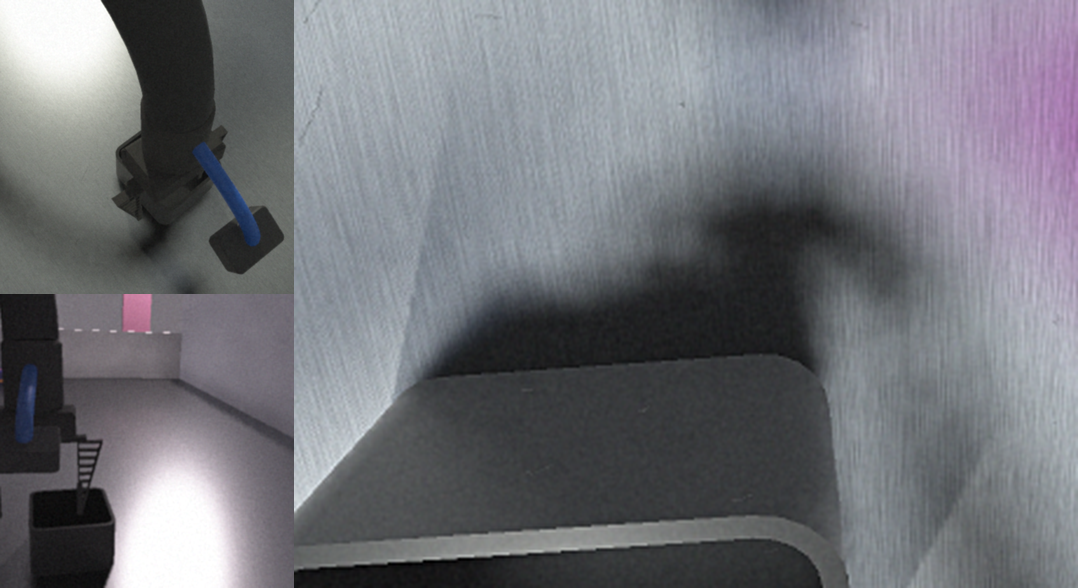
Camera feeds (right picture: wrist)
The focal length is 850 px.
I need to know: is pixel (349, 163) over 10 inches from the camera? Yes or no?

no

Pixel (487, 76) is how far from the camera?

6.8 inches

Distance from pixel (1069, 239) to pixel (877, 449)?

2.5 inches

Pixel (349, 163) from pixel (662, 6), distance?

2.8 inches

Is it more than 13 inches from the camera to pixel (662, 6)? Yes or no?

no

camera to pixel (877, 449) distance pls

7.6 inches

